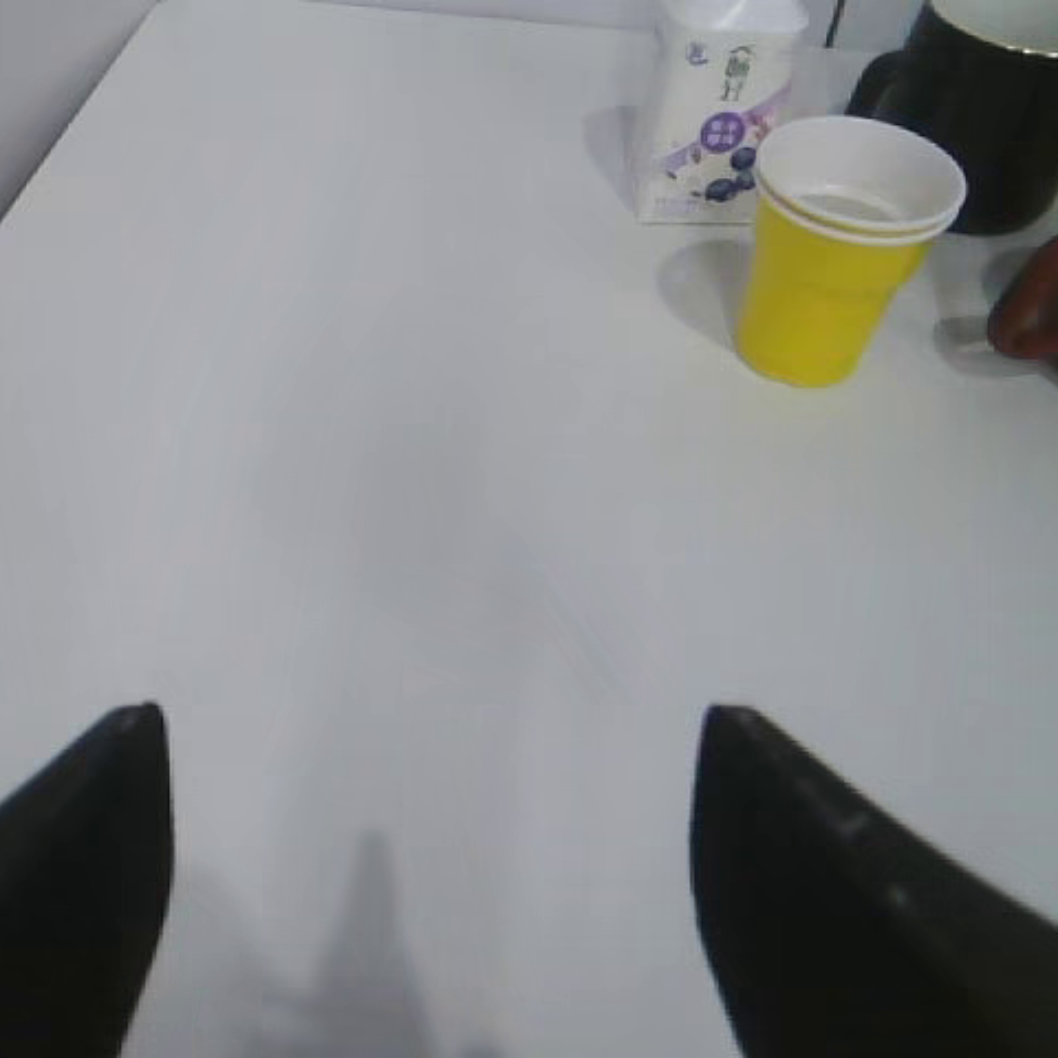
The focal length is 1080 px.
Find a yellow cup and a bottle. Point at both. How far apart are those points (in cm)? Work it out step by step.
Yellow cup: pixel (823, 285), depth ≈ 39.0 cm
Bottle: pixel (724, 49), depth ≈ 44.9 cm
Offset in the image plane ≈ 11.0 cm
Depth offset = 44.9 − 39.0 = 5.9 cm
Straight-line distance = √(offset in the image plane² + depth offset²) = √(11.0² + 5.9²) = 12.5 cm
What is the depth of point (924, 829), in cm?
30.5
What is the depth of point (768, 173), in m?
0.39
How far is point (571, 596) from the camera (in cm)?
35.9
